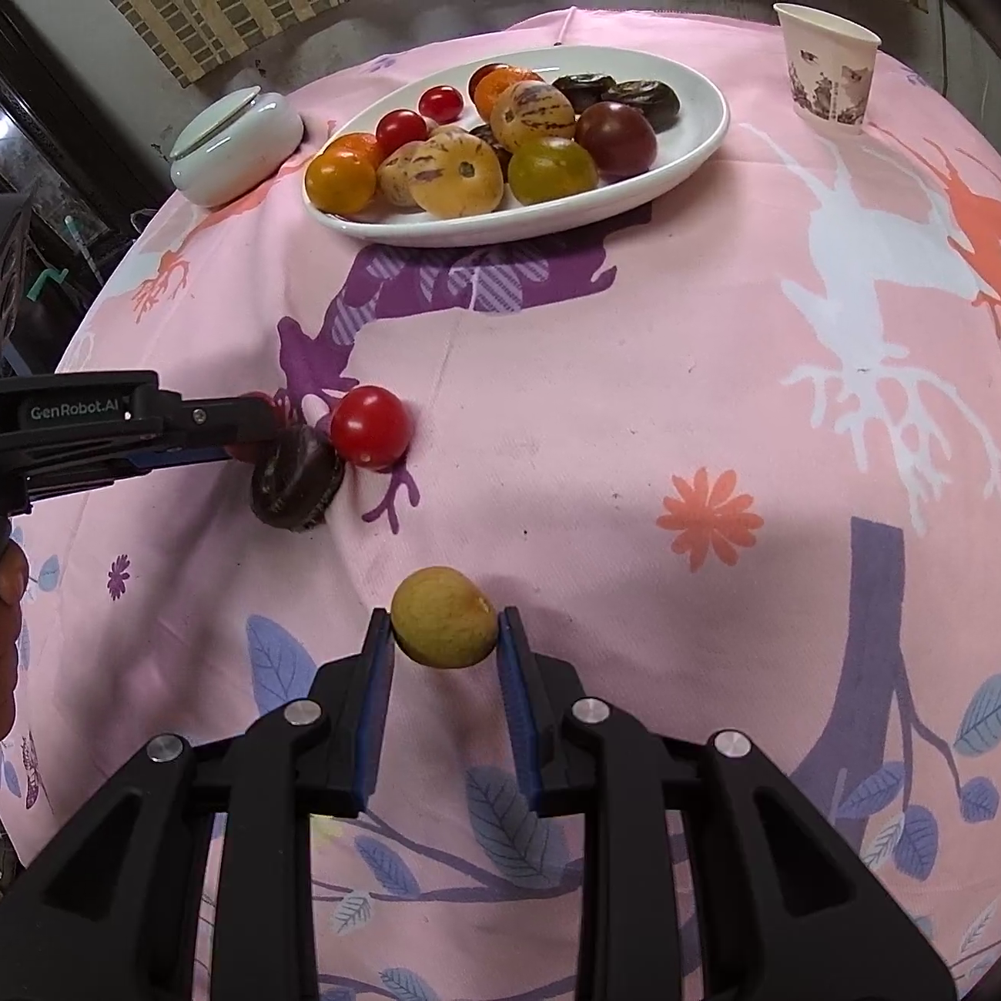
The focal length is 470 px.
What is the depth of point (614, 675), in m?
0.125
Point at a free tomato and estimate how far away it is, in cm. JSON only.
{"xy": [370, 428], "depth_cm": 16.2}
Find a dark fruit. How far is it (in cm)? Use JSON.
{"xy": [296, 489], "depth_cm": 16.1}
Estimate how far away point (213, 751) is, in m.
0.068
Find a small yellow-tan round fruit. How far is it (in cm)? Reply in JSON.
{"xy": [443, 632], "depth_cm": 10.9}
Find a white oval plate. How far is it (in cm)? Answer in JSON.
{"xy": [694, 130], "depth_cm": 16.8}
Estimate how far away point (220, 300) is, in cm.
27.1
